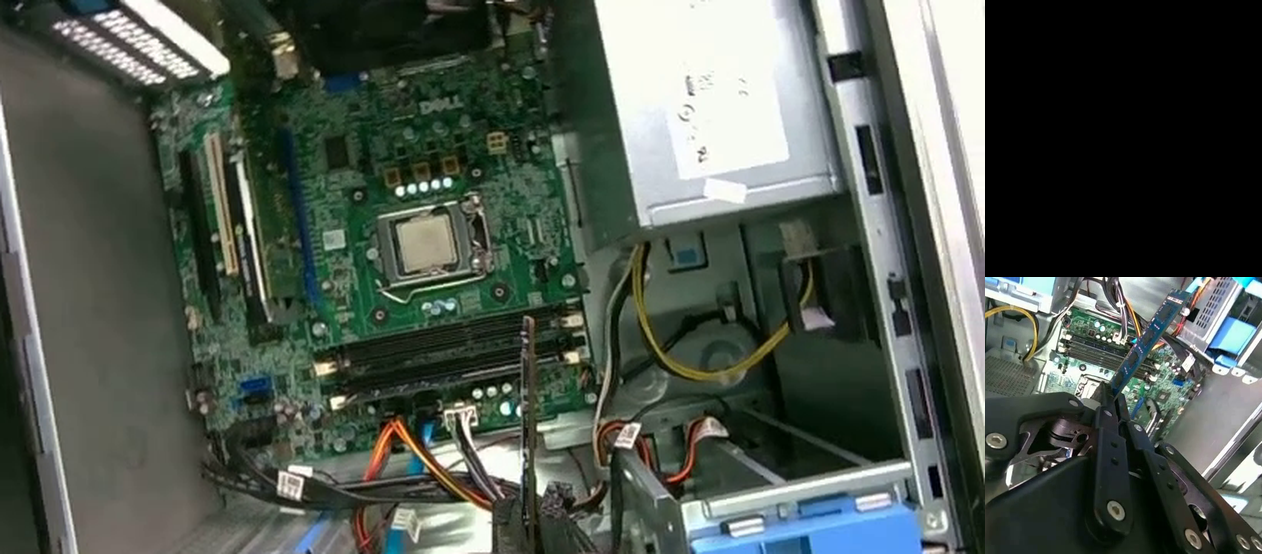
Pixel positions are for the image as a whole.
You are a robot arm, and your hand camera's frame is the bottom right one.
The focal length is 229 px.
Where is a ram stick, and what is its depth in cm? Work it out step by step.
Pixel: (1150, 337)
Endpoints: (1112, 387), (1182, 291)
Size in pixels = sqrt((1182 - 1112)^2 + (387 - 291)^2) = 119 px
Physical size ≈ 7.1 cm
Distance from the camera = focal length * physical size / size in pixels = 229 * 7.1 / 119 = 13.7 cm
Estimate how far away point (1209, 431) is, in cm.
33.4
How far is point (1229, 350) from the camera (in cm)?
21.1
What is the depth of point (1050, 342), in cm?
35.6
